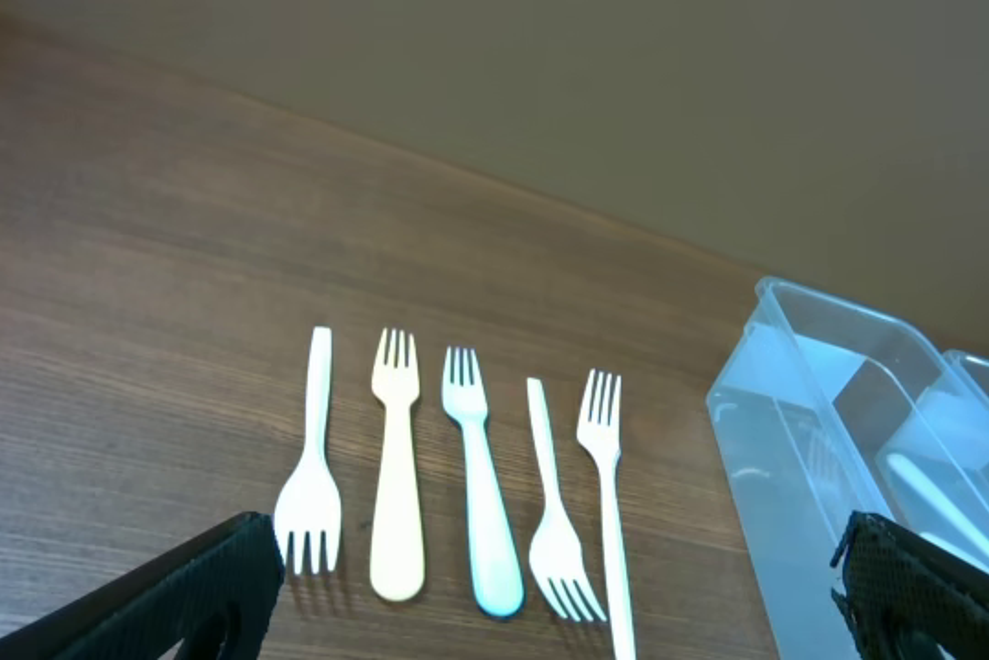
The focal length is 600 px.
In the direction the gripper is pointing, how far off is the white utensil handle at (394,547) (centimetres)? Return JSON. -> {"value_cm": 11.8}
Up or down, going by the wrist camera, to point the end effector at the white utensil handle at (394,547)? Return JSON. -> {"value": "down"}
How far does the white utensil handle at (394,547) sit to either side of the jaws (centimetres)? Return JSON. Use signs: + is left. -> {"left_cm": 7.3}
